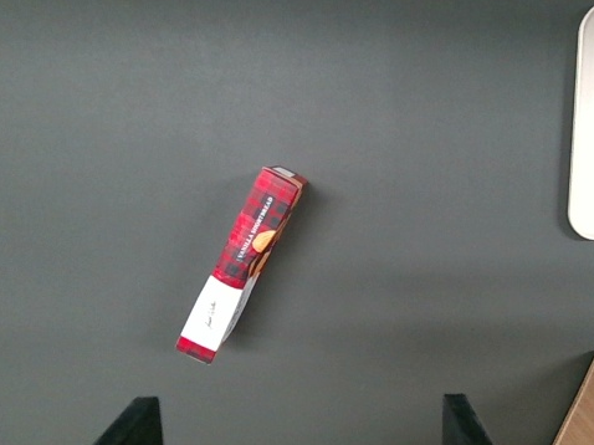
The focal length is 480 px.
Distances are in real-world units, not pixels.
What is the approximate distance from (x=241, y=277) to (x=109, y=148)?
9.01 inches

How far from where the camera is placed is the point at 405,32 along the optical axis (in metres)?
0.539

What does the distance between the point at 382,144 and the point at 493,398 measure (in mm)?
346

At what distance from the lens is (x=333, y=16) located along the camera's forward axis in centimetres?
54.3

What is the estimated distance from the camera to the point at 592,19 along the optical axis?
52.2 centimetres

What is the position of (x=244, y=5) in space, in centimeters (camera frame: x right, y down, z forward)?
(-5.7, -23.9, 54.8)

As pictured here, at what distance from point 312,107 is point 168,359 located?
0.352 metres

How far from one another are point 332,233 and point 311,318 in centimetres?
10.8

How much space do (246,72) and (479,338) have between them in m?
0.419

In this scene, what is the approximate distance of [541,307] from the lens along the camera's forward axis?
1.844ft

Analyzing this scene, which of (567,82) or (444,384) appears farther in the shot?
(444,384)

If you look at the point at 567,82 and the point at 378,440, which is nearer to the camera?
the point at 567,82

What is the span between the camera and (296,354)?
1.930 ft

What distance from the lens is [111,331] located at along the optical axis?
601 millimetres

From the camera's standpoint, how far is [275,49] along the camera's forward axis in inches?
21.70

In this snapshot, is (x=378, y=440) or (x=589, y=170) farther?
(x=378, y=440)

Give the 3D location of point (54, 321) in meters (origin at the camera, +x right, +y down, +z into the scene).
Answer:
(-0.295, 0.121, 0.604)

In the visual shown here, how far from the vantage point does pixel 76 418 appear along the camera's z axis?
0.618 m

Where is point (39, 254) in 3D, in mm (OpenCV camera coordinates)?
(-306, 39, 596)

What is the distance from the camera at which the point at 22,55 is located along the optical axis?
571 millimetres

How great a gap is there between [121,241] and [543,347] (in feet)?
1.736
